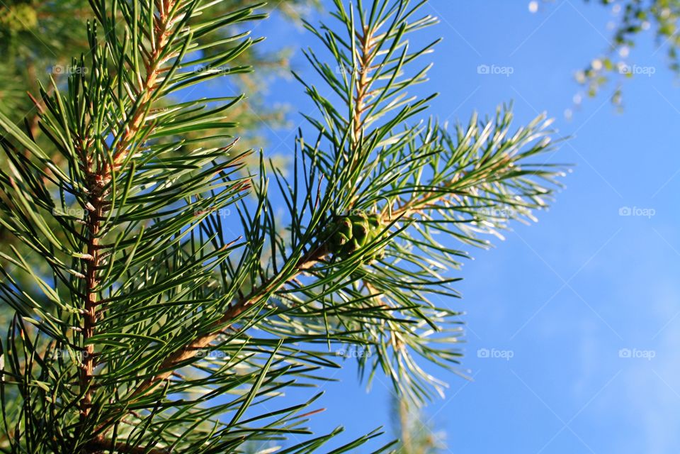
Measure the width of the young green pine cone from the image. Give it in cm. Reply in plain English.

Just about 2.5 cm.

